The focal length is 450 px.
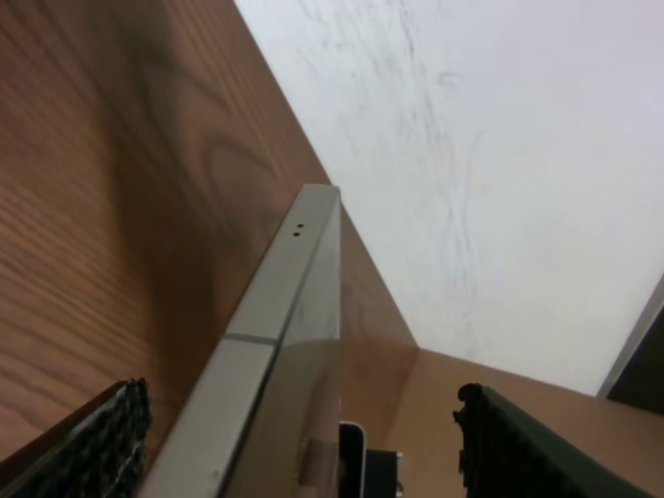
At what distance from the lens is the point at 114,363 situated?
1.060ft

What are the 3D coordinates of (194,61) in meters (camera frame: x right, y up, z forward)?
(-0.105, 0.142, 0.337)

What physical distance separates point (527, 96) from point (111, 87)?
0.30 metres

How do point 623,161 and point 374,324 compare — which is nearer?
point 623,161

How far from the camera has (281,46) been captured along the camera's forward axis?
38.8cm

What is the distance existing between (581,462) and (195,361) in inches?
14.91

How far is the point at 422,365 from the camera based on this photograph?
3.380 feet

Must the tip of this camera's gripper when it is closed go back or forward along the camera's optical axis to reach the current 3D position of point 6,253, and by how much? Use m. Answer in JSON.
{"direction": "forward", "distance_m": 0.150}

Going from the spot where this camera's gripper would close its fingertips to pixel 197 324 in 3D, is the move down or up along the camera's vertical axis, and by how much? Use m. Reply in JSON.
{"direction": "down", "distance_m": 0.033}

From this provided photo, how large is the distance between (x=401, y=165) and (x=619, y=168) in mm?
194

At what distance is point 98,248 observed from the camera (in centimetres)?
29.6

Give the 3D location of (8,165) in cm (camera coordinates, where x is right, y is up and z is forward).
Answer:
(-17.7, 4.6, 23.8)

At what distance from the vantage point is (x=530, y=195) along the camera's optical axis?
44.4 cm

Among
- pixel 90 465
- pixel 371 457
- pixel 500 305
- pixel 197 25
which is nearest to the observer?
pixel 90 465

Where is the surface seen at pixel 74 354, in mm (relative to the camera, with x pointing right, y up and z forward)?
(-173, -71, 294)

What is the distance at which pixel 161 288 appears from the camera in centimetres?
35.0

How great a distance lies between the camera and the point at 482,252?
574 mm

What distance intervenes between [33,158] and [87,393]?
0.538ft

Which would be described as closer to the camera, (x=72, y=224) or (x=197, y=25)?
(x=72, y=224)

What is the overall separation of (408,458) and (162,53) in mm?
889

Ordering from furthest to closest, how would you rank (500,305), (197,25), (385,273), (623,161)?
(385,273)
(500,305)
(623,161)
(197,25)

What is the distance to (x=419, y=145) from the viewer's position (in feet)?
1.44

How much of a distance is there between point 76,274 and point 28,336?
0.151 ft

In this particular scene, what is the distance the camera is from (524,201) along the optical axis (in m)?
0.45

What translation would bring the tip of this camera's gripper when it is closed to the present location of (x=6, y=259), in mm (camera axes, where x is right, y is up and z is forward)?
(-180, 28, 151)

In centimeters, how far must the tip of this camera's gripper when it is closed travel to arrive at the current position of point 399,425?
96.0

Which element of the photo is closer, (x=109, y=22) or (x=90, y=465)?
(x=90, y=465)
